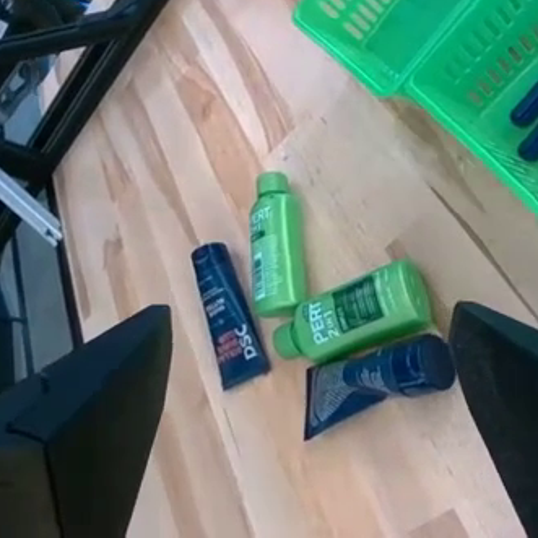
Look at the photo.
### Which direction, left or right, would you tug the green bottle seen at (374, 311) to get it farther from the middle of the image?
Right.

### Suppose the image is cut in two down the middle and only the left piece is saved. Is the green bottle seen at (374, 311) in the saved piece?
No.

